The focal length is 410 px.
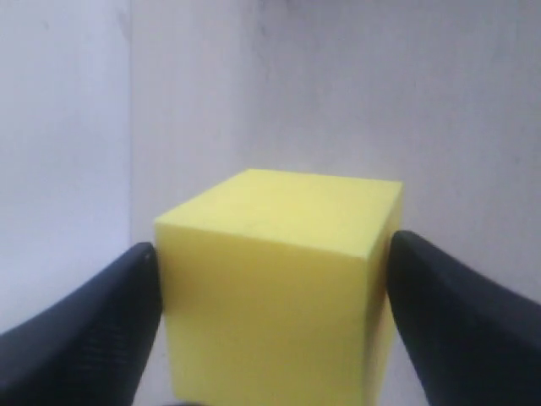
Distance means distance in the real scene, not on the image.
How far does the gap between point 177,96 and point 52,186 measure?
12.0 cm

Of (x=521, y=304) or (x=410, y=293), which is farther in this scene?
(x=410, y=293)

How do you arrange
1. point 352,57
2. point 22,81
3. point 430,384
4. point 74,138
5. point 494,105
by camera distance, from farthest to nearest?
point 74,138 → point 22,81 → point 352,57 → point 494,105 → point 430,384

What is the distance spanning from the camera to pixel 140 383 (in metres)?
0.37

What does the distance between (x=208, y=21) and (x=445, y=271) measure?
0.25 metres

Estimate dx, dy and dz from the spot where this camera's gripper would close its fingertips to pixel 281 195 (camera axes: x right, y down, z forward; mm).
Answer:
(6, -24, 16)

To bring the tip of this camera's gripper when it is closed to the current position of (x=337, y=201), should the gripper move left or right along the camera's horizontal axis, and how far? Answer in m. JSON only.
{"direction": "right", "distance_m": 0.024}

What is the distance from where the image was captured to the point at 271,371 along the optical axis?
0.351 ft

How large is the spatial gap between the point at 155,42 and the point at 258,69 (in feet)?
0.36

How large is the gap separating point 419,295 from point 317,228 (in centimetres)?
2.8

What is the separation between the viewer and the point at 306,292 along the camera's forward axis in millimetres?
98

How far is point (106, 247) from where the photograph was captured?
1.199ft

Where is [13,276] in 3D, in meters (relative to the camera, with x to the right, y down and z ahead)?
(-0.189, 0.069, 0.310)

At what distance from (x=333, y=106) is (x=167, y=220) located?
142 mm

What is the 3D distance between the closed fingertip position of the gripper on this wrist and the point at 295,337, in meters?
0.02

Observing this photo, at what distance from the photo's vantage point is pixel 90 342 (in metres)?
0.08

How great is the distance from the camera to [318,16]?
0.23m

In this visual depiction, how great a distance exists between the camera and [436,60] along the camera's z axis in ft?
0.63

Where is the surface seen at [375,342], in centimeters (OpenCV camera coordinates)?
(3.1, 4.4, 11.4)

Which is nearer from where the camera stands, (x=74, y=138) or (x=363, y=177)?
(x=363, y=177)

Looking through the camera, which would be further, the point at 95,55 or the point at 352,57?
the point at 95,55

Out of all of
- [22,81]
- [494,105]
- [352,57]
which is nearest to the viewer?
[494,105]

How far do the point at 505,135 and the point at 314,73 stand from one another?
4.11 inches

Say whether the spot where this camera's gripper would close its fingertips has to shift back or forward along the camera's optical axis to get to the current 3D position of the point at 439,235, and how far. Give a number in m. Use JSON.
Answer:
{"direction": "forward", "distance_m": 0.076}

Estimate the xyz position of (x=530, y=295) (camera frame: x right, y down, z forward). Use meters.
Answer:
(0.113, 0.047, 0.175)

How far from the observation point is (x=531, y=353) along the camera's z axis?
62mm

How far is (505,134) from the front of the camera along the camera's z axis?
0.18 meters
